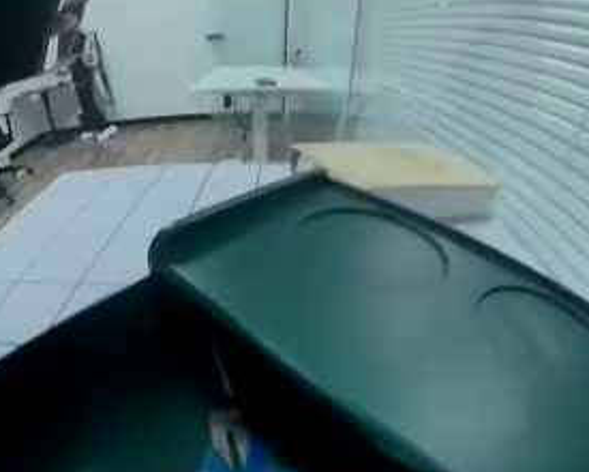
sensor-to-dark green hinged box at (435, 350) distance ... 11 centimetres
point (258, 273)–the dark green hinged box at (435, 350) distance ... 8 centimetres
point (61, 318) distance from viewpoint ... 19 centimetres
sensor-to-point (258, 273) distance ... 14 centimetres
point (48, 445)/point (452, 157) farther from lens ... point (452, 157)
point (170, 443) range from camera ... 13 centimetres
